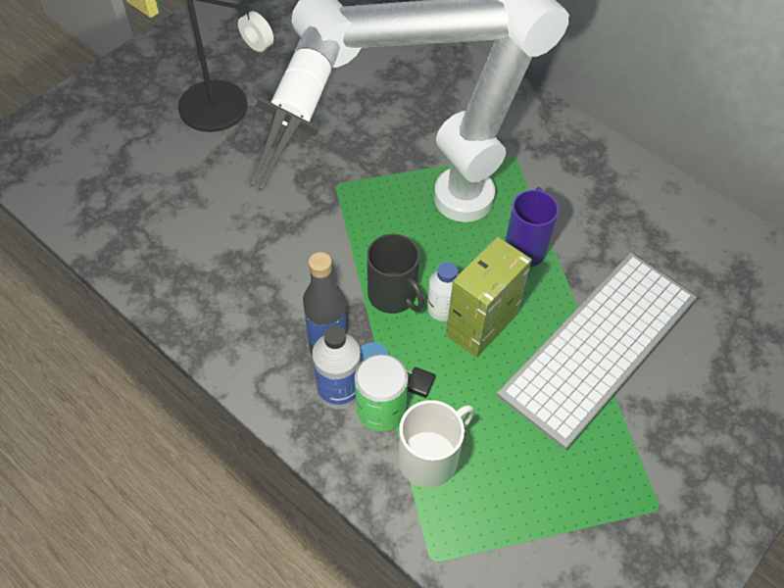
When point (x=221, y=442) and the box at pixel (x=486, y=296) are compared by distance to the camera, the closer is the box at pixel (x=486, y=296).
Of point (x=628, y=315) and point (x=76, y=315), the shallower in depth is point (x=628, y=315).
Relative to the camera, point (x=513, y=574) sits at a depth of 114 centimetres.
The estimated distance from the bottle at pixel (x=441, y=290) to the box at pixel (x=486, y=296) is 11 centimetres.
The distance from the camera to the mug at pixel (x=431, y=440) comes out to 124 centimetres.
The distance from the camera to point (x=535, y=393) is 127 centimetres.
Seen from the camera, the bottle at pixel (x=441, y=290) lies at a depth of 130 centimetres.
